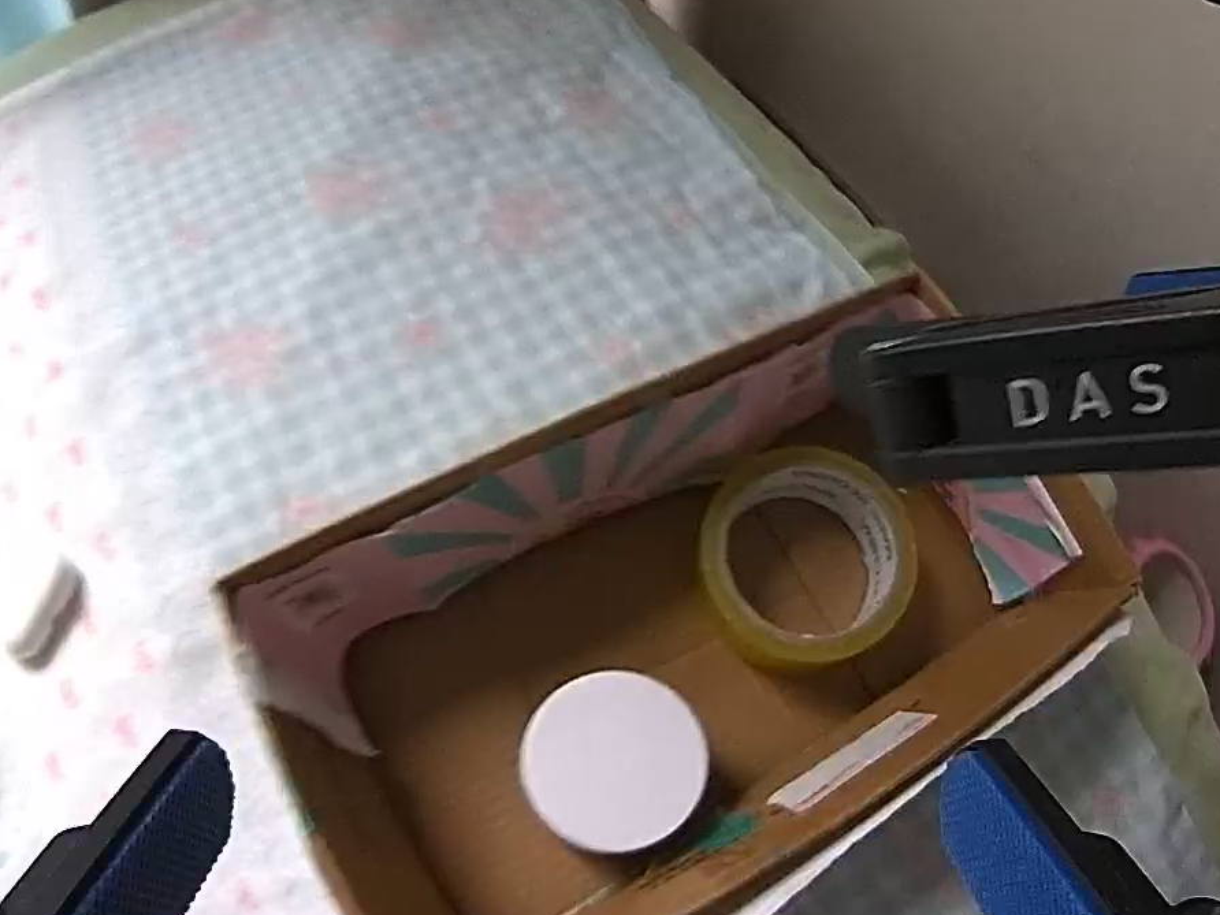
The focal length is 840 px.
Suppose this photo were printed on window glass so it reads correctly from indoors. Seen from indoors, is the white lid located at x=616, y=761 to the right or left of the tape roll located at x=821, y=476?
Left
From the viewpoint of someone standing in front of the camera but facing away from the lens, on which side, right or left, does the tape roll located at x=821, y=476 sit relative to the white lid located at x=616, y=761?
Right
